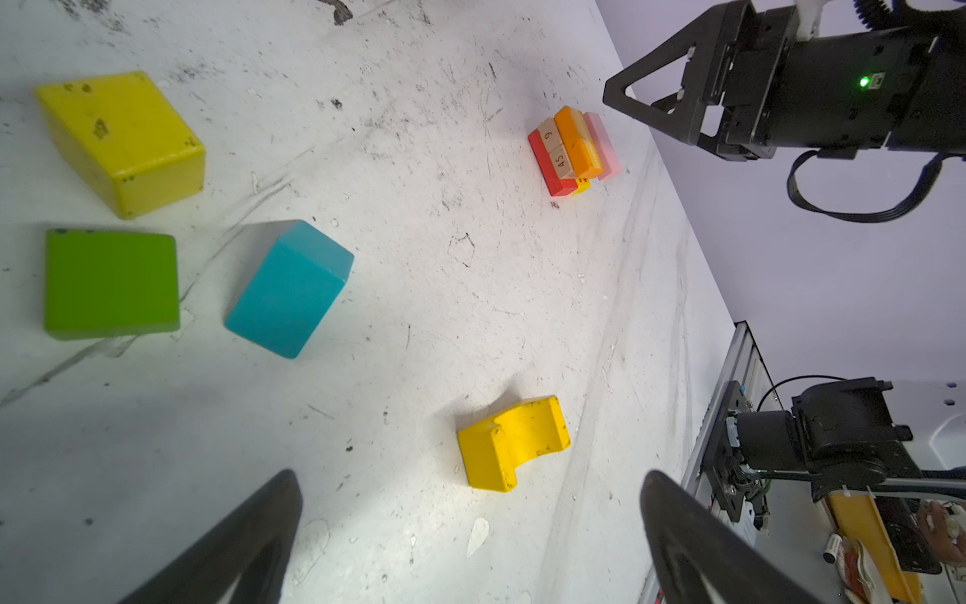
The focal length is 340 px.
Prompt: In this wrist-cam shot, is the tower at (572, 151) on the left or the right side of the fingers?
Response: Right for the tower at (572, 151).

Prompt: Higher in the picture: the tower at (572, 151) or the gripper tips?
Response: The tower at (572, 151) is higher in the picture.

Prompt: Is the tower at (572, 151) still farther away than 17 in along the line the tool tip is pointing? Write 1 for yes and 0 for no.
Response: 0

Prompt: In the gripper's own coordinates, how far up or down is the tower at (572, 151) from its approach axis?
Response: You'd move 2.4 in up.

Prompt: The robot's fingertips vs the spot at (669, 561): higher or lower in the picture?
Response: In the picture, the robot's fingertips appear higher than the spot at (669, 561).

